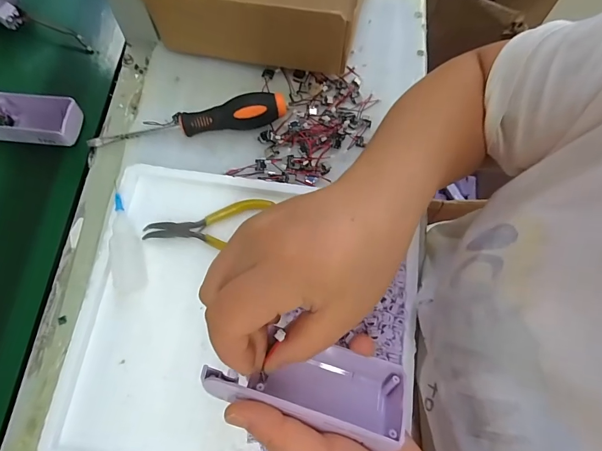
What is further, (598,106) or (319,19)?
(319,19)

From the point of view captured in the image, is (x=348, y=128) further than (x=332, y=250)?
Yes

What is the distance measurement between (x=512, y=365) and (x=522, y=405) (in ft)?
0.061

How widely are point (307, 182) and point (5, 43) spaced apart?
420 millimetres

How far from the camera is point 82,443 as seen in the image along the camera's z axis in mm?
248

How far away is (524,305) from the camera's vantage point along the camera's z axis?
0.602 feet

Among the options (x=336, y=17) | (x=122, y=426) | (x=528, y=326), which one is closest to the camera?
(x=528, y=326)

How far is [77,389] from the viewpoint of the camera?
0.264 meters

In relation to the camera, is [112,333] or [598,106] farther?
[112,333]

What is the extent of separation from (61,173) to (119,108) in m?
0.268

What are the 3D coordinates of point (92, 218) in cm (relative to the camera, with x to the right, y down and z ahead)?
(-20.5, -0.6, 33.7)

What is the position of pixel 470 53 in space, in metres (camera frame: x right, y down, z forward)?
(0.135, -0.137, 0.308)

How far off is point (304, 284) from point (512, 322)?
0.114 m

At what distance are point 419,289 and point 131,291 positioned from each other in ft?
0.799

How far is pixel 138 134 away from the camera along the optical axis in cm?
36.1

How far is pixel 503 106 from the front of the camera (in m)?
0.262

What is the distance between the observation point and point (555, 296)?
176 millimetres

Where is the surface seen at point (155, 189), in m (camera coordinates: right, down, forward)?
(-0.135, -0.033, 0.325)

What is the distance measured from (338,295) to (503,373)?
9.9 centimetres

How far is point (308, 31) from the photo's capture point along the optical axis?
0.342 metres

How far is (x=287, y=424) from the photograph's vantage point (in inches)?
6.84

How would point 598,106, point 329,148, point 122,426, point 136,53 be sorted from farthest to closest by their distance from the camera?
point 136,53 > point 329,148 > point 122,426 > point 598,106

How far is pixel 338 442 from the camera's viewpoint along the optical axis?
0.173 metres
